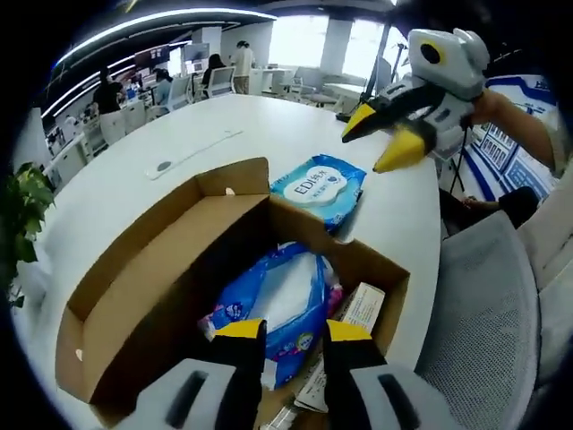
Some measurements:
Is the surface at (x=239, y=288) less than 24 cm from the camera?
yes

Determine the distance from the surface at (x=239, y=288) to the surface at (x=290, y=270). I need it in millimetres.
50 mm

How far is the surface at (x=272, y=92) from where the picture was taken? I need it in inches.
133.9 in

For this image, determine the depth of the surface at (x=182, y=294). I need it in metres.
0.125 m

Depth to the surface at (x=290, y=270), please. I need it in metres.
0.174 m

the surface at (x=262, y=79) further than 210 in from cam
no

